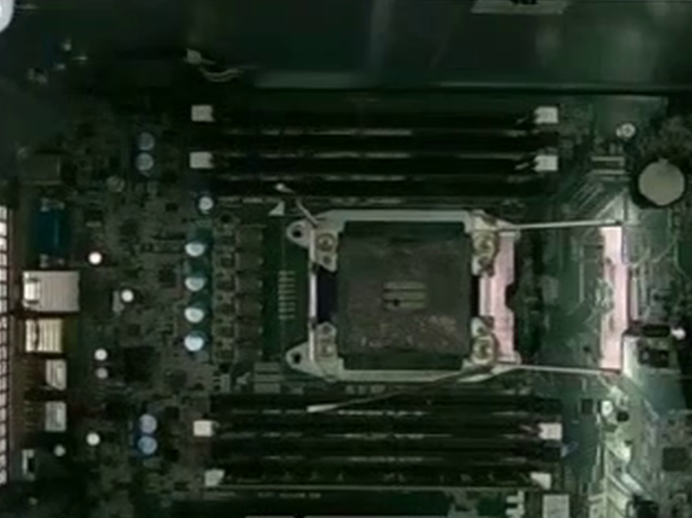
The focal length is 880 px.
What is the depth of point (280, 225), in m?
0.389
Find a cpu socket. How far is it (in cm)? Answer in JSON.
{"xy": [408, 285], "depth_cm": 38.7}
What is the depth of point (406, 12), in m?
0.283
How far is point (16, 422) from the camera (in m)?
0.359
